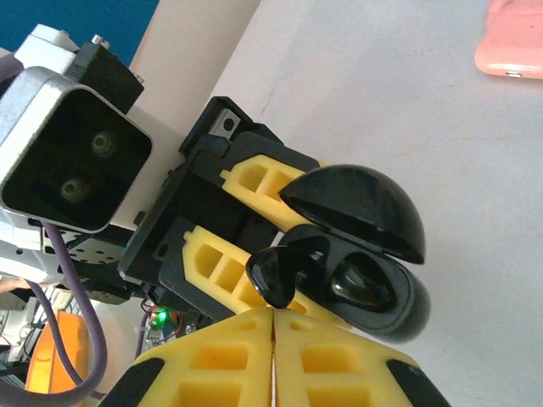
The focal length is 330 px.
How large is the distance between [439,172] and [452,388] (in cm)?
13.0

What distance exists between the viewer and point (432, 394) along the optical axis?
5.3cm

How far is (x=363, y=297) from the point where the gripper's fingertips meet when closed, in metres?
0.027

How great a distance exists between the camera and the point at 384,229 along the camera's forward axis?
0.075 meters

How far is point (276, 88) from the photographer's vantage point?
422 millimetres

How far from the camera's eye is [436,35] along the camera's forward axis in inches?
10.21

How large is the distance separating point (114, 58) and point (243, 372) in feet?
0.332

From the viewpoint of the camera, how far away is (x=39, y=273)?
315 mm

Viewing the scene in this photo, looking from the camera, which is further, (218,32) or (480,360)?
(218,32)

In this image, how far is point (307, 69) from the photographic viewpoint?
0.382 meters

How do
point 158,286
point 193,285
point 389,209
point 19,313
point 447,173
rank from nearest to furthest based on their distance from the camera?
1. point 389,209
2. point 193,285
3. point 158,286
4. point 447,173
5. point 19,313

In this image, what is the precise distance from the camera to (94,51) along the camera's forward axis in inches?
3.99

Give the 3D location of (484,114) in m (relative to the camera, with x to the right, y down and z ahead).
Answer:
(0.138, -0.057, 0.212)

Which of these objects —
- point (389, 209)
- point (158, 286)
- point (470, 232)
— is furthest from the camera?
point (470, 232)

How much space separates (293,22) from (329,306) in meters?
0.444

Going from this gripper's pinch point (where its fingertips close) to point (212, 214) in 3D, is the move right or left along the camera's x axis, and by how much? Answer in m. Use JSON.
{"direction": "left", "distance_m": 0.027}

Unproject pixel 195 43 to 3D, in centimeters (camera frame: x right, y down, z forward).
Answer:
(-13.4, -28.9, 59.9)

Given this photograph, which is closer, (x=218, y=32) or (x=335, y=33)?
(x=335, y=33)

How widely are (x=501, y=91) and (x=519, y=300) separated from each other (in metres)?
0.128

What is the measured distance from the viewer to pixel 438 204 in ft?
0.710

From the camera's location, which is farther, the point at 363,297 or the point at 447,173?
the point at 447,173

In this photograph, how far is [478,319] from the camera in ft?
0.589

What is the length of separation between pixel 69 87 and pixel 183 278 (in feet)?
0.224

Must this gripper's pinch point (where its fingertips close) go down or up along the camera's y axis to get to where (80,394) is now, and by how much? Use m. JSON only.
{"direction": "down", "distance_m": 0.041}

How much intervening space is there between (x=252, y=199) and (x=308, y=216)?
0.089ft

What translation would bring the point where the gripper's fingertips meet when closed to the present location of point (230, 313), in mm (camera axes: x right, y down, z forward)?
(-14, 2, 14)

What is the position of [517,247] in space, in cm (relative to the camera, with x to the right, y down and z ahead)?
(13.2, 2.3, 17.6)
